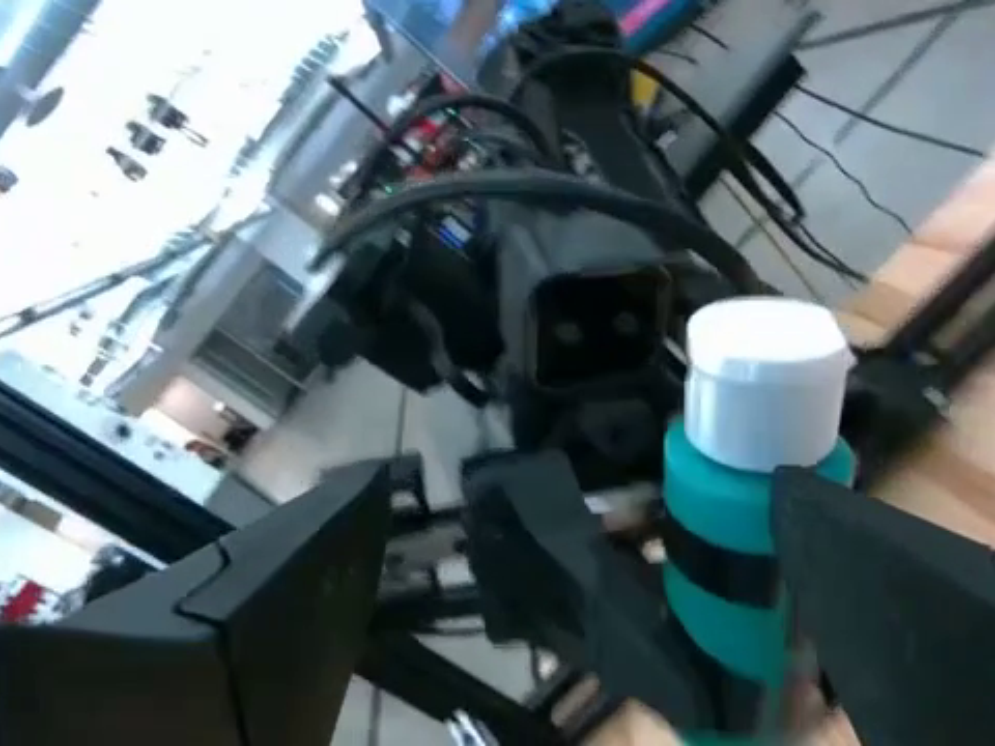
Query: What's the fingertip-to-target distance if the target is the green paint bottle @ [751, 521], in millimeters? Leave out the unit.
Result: 33
